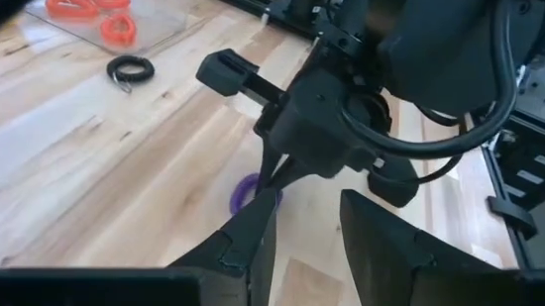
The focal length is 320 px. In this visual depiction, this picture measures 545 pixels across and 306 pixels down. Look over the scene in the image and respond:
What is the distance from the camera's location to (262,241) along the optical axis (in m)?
0.072

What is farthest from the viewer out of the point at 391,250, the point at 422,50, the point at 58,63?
the point at 58,63

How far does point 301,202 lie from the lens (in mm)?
312

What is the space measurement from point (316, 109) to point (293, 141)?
0.078 feet

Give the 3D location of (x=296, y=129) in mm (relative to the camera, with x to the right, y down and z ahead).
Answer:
(15, -14, 194)

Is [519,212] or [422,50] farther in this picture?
[519,212]

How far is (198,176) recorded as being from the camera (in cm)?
29.9

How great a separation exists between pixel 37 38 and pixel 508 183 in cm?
81.4

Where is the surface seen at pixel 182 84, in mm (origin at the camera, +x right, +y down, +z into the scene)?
(-109, -83, 392)

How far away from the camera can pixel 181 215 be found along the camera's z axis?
0.265 m

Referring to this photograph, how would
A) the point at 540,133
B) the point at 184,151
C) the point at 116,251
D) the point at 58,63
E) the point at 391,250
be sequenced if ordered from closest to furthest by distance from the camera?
the point at 391,250
the point at 116,251
the point at 184,151
the point at 58,63
the point at 540,133

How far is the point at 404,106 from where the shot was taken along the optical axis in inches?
20.68

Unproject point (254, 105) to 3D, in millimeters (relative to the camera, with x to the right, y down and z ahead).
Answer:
(-23, -60, 403)

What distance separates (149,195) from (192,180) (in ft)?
0.131

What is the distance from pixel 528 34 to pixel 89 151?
32.0cm

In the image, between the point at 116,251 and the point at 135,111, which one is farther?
the point at 135,111

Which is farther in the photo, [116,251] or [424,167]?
[424,167]

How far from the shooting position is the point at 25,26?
38.4 centimetres

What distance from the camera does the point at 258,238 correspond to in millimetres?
71

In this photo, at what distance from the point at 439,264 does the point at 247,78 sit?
0.720 feet

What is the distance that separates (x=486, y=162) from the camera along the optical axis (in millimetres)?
471

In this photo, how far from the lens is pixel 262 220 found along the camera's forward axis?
0.080 metres

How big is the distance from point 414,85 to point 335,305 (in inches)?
7.00
